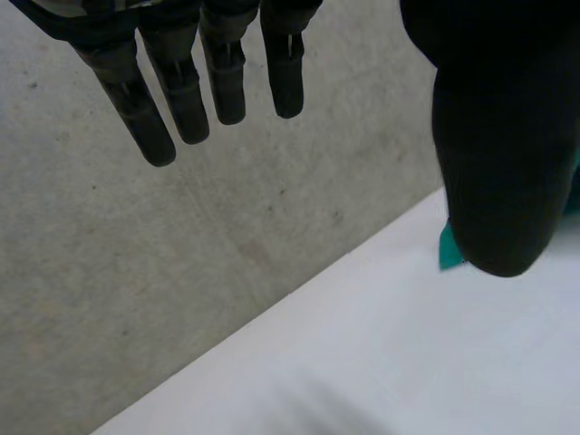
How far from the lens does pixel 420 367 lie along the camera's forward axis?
0.937 ft

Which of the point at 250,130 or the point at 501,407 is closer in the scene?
the point at 501,407

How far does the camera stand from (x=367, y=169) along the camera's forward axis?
0.733m

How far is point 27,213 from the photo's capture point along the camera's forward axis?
0.509m

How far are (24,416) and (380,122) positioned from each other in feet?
2.564

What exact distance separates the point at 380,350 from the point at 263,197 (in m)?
0.375

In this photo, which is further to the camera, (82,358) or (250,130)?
(250,130)

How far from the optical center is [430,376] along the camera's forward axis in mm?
270

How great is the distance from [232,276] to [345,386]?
34.0cm

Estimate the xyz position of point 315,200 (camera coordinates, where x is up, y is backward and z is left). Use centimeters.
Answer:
(3.8, -68.3, -4.8)

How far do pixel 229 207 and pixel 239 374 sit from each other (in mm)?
283

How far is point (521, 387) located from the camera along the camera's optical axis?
0.222 m

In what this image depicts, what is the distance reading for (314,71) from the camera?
0.701 metres

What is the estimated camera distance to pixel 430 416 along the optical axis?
0.238 metres

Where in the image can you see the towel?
(449,247)

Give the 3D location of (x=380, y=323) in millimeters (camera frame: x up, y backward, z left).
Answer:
(-110, -379, -95)

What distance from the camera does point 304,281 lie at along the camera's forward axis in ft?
2.174
